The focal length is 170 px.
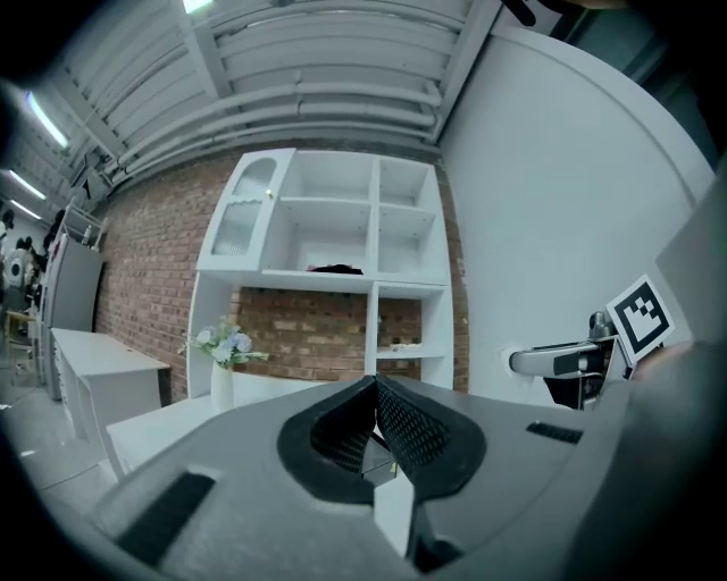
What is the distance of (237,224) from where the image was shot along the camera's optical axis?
1.832 ft

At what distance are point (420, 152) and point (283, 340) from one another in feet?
5.511

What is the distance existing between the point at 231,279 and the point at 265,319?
0.858ft

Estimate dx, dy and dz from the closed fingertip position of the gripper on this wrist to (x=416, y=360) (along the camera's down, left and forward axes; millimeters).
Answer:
(304, -245, 712)

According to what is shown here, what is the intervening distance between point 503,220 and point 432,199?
1.194ft

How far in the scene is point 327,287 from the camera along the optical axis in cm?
71.7

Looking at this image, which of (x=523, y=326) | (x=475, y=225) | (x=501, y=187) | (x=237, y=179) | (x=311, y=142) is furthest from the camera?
(x=311, y=142)

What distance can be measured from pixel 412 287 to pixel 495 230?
57.4cm

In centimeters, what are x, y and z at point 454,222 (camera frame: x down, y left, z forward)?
(-44.9, -58.7, 102.8)

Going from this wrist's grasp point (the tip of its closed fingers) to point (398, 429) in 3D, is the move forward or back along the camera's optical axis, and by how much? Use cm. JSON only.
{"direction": "back", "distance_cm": 3.2}

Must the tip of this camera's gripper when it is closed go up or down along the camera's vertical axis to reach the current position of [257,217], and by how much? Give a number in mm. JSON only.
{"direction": "up", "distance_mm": 333}

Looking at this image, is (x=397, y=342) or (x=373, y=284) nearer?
(x=373, y=284)

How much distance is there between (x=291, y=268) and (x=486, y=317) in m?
1.000

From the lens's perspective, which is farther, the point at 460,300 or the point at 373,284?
the point at 460,300

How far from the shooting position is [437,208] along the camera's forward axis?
0.675 m

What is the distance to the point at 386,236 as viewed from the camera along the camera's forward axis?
0.868m

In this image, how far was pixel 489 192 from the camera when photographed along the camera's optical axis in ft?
2.407

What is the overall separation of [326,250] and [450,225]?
0.802m

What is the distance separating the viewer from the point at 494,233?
72.4cm

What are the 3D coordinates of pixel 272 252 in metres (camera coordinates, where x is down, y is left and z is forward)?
(-0.149, 0.370, 0.617)

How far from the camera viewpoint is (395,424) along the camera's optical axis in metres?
0.080

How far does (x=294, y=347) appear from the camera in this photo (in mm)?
776

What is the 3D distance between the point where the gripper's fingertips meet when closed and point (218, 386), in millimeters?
595

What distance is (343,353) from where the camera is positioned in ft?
2.615

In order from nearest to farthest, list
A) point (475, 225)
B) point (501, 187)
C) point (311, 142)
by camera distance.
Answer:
point (501, 187)
point (475, 225)
point (311, 142)

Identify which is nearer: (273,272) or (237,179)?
(273,272)

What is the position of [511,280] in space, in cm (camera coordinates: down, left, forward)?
(-4.2, -63.9, 62.5)
